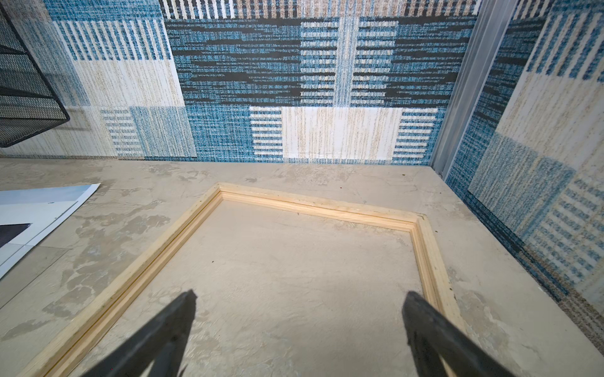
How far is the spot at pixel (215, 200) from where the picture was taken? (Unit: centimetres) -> Somewhere near 35.0 cm.
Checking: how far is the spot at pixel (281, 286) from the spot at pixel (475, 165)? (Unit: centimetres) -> I'd say 41.0 cm.
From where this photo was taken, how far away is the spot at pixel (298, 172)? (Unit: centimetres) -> It's about 43.6 cm away.
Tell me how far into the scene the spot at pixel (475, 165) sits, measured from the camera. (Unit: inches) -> It's 15.6 in away.
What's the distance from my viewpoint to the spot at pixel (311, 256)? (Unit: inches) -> It's roughly 10.5 in from the lens.
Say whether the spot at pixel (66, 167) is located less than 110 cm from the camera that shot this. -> Yep
